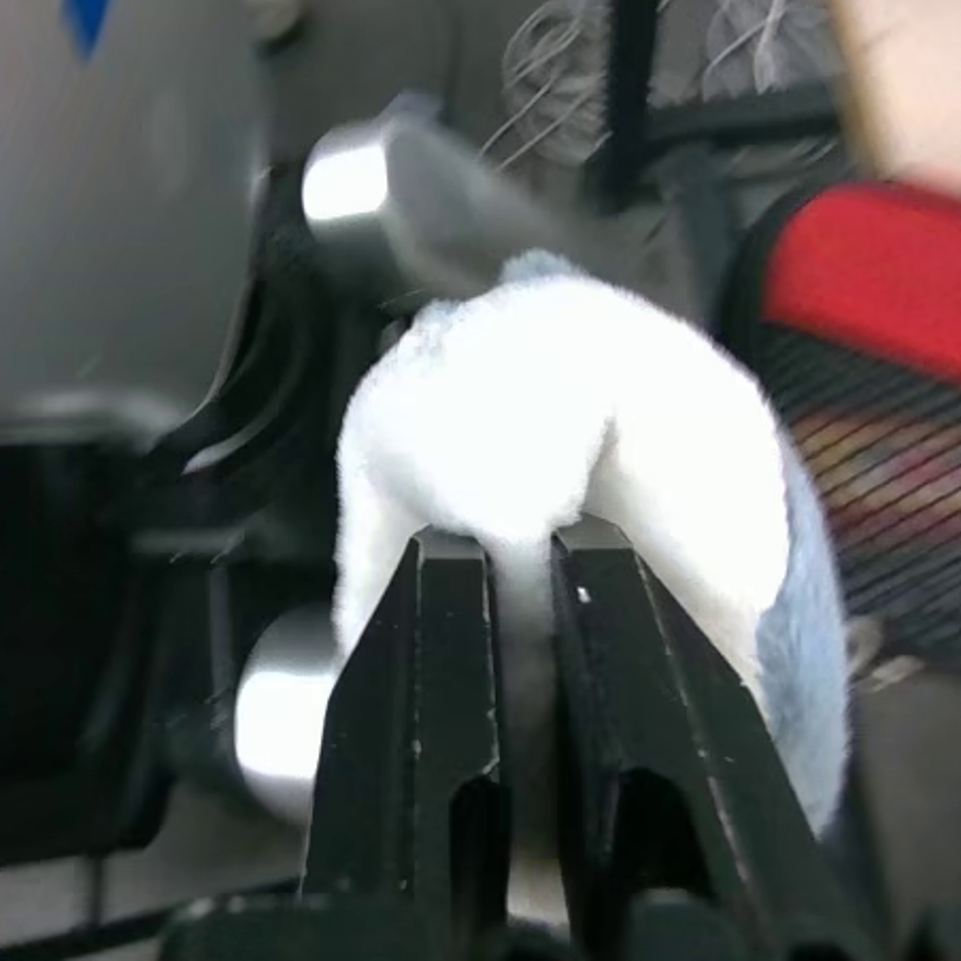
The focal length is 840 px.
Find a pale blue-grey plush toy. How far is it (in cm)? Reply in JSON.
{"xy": [538, 402], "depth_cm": 9.1}
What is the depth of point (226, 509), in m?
0.295
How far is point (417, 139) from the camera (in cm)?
37.9
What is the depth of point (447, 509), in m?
0.090
